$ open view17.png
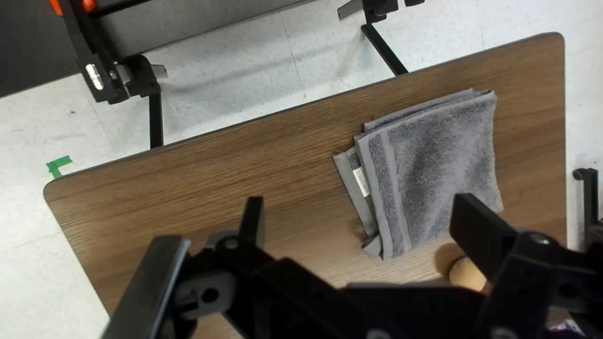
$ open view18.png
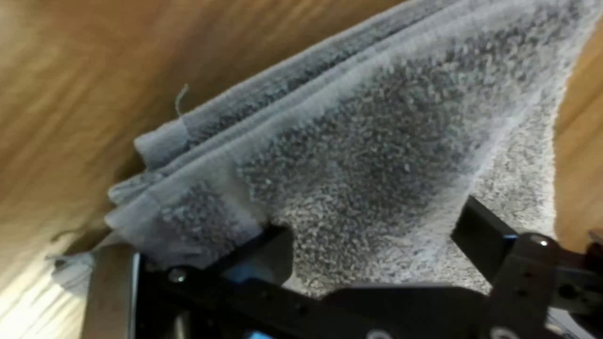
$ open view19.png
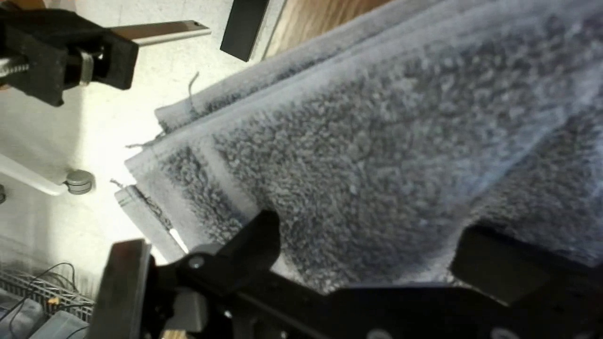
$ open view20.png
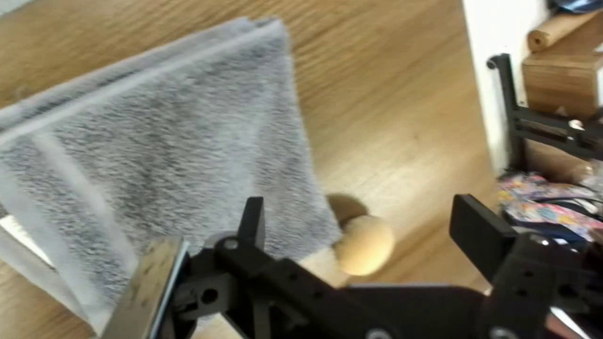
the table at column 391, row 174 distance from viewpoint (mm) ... 288
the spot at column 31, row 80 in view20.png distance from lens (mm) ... 173
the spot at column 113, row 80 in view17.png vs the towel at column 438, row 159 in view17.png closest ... spot at column 113, row 80 in view17.png
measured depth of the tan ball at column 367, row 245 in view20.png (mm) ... 273
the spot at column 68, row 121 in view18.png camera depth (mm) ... 101
